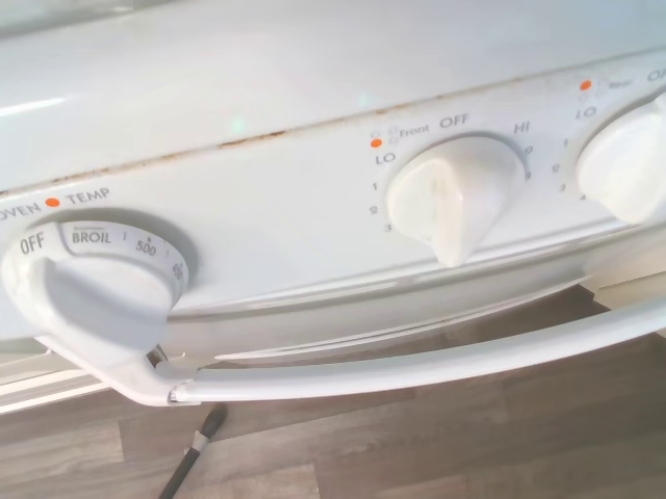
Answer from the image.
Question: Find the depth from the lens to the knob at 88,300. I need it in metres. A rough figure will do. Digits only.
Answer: 0.21

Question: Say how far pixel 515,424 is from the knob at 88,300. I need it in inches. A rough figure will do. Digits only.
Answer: 39

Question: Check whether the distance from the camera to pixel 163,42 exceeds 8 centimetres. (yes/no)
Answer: yes

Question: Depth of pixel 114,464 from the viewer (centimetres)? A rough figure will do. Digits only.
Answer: 107

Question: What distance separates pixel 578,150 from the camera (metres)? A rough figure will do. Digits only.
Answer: 0.23

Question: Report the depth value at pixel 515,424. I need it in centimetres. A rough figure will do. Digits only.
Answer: 106

